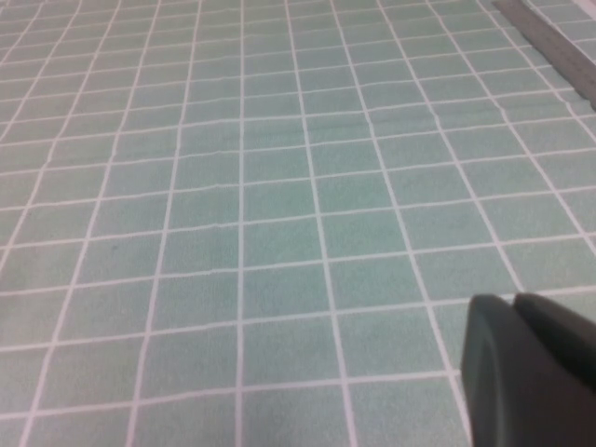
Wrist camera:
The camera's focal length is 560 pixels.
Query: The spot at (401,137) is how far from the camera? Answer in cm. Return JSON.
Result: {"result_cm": 46.7}
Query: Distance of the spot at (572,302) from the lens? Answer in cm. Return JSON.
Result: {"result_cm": 33.1}
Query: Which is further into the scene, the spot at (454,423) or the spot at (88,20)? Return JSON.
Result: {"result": "spot at (88,20)"}
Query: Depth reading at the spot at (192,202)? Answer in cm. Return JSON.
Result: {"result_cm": 42.2}
